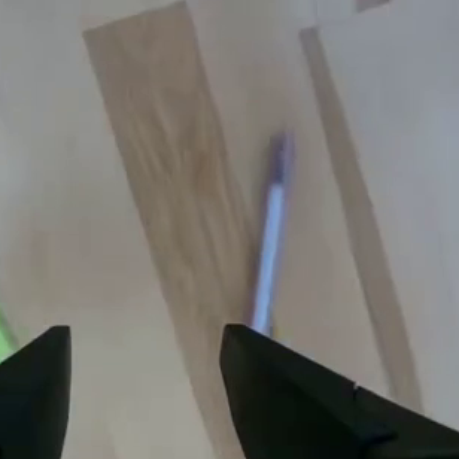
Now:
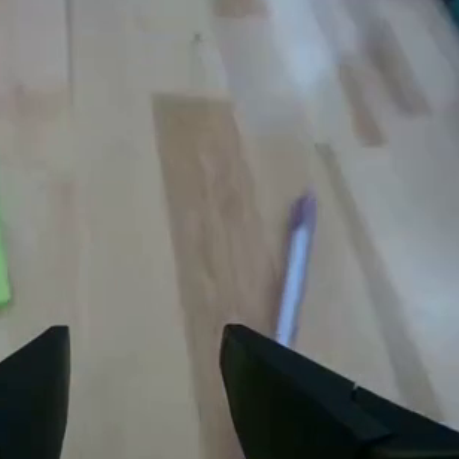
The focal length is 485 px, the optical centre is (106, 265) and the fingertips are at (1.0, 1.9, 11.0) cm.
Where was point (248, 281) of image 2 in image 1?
[226, 260]
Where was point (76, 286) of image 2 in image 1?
[67, 314]
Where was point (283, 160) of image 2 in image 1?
[257, 79]
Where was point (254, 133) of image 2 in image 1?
[218, 47]
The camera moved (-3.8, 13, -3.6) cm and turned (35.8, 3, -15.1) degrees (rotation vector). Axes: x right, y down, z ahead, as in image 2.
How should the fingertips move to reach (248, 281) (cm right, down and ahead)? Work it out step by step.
Match in image 1: (226, 260)
Lens distortion: small
Without the rotation = (226, 260) rotated by (-35.8, -3, 15.1) degrees = (174, 641)
Parallax in y = 641 − 281 = 360 px
Pixels from centre = 641 − 265 = 376 px
Depth = (focal length × move down − pixels from centre × move ahead) ÷ parallax = (485 × 13 − 376 × (-3.6)) ÷ 360 = (6305 − (-1353.6)) ÷ 360 = 7658.6 ÷ 360 = 21.3 cm
Right of the camera = (x − centre x) × depth ÷ focal length = (248 − 106) × 21.3 ÷ 485 = 6.2 cm
Down from the camera = (y − centre y) × depth ÷ focal length = (281 − 265) × 21.3 ÷ 485 = 0.7 cm
Offset = (right, down, depth) − fingertips = (6.2, 0.7, 21.3) − (1.0, 1.9, 11.0) = (5.2, -1.2, 10.3) cm
Would the fingertips close on that exact spot? no
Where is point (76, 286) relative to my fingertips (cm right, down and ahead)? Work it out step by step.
Match in image 1: (67, 314)
Lens distortion: small
Without the rotation = (67, 314) rotated by (-35.8, -3, 15.1) degrees = (-41, 669)
Parallax in y = 669 − 286 = 383 px
Pixels from centre = 669 − 265 = 404 px
Depth = (focal length × move down − pixels from centre × move ahead) ÷ parallax = (485 × 13 − 404 × (-3.6)) ÷ 383 = (6305 − (-1454.4)) ÷ 383 = 7759.4 ÷ 383 = 20.3 cm
Right of the camera = (x − centre x) × depth ÷ focal length = (76 − 106) × 20.3 ÷ 485 = -1.3 cm
Down from the camera = (y − centre y) × depth ÷ focal length = (286 − 265) × 20.3 ÷ 485 = 0.9 cm
Offset = (right, down, depth) − fingertips = (-1.3, 0.9, 20.3) − (1.0, 1.9, 11.0) = (-2.3, -1.0, 9.3) cm
Would the fingertips close on that exact spot? no
